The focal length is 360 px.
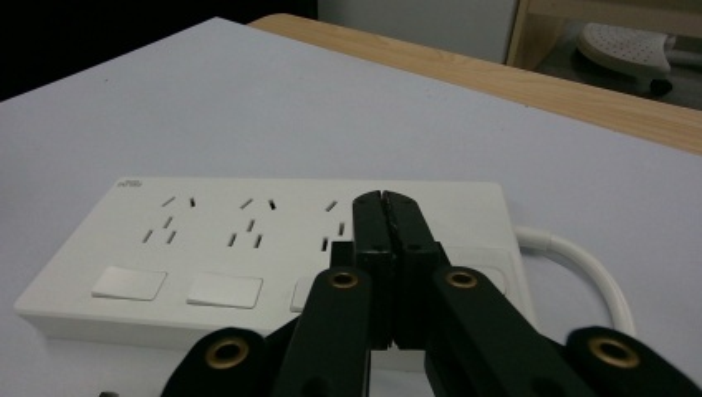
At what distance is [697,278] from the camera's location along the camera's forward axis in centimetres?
15.9

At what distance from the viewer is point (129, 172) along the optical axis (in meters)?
0.251

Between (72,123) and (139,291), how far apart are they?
24.3 cm

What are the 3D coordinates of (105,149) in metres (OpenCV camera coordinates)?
(-0.188, -0.037, 0.274)

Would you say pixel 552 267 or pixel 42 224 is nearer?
pixel 552 267

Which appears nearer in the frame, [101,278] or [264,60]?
[101,278]

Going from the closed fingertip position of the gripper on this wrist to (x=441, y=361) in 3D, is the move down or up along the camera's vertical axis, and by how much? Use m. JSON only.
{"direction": "down", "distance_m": 0.026}

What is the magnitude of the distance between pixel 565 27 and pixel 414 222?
1.942m

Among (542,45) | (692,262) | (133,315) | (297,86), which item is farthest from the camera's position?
(542,45)

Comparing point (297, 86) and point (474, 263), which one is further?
point (297, 86)

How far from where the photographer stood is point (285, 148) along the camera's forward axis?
0.835ft

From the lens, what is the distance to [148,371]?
0.151 metres

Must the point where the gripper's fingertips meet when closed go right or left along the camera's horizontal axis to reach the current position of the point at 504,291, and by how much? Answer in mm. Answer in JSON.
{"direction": "right", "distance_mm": 49}

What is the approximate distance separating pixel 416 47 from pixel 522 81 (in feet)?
0.421

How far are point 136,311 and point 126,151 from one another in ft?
0.561

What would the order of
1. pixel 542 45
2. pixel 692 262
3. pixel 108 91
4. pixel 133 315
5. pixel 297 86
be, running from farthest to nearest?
pixel 542 45 > pixel 108 91 > pixel 297 86 > pixel 692 262 > pixel 133 315

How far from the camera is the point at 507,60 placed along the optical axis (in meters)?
1.256

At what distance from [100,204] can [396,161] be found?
17.3cm

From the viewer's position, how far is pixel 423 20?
1.345 meters

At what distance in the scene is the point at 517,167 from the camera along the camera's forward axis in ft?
0.722

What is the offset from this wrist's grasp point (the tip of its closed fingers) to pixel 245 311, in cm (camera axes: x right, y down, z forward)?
(-5.0, 3.8, 2.8)

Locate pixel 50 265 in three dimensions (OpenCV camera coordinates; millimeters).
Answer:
(-139, 31, 166)

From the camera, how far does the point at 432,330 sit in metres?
0.073

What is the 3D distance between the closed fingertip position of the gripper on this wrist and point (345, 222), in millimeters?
57

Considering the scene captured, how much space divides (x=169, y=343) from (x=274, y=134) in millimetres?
161

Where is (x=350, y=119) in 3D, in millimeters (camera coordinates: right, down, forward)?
(0, -59, 274)

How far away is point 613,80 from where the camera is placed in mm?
1377
